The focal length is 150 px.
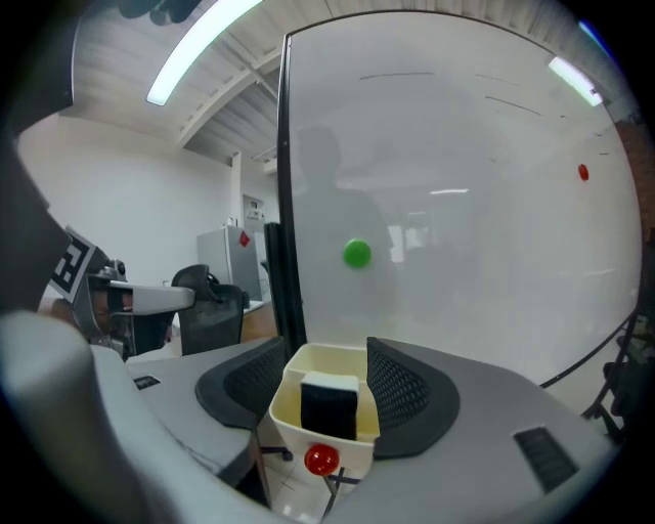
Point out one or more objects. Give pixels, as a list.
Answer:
- eraser [331,404]
- whiteboard box [290,429]

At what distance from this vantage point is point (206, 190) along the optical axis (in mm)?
2084

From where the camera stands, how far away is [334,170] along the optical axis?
7.78 inches

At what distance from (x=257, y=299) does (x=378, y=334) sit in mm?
2393

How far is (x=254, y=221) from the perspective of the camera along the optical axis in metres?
2.803

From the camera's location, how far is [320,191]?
20.6cm

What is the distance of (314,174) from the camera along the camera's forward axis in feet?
0.678

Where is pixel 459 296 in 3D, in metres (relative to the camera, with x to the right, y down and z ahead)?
(0.168, 0.046, 0.159)

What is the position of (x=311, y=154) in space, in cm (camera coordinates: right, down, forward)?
(-2.3, -15.9, 20.6)

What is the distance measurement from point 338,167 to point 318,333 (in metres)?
0.243

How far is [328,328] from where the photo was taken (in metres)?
0.216

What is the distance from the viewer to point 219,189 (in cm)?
231.3

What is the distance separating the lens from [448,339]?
16.4 centimetres

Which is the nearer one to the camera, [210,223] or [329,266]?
[329,266]

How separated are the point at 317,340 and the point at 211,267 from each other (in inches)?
88.17

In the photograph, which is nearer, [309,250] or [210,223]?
[309,250]

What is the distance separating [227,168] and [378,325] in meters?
3.522

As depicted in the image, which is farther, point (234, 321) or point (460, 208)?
point (234, 321)
